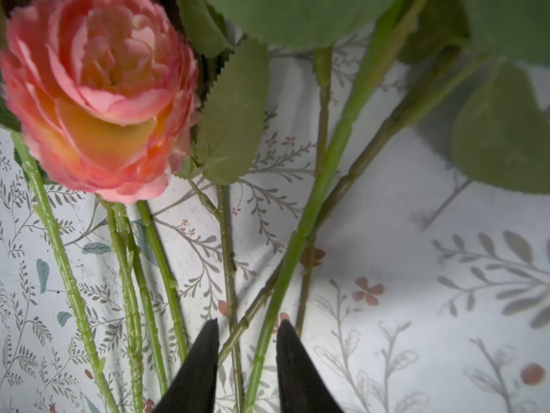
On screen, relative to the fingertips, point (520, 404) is lower.
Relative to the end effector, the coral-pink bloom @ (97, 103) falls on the left.
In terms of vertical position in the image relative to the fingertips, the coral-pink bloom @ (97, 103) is further up.
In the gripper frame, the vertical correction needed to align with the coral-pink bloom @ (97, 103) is 81 mm up.
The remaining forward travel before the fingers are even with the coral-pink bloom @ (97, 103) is 14 mm.
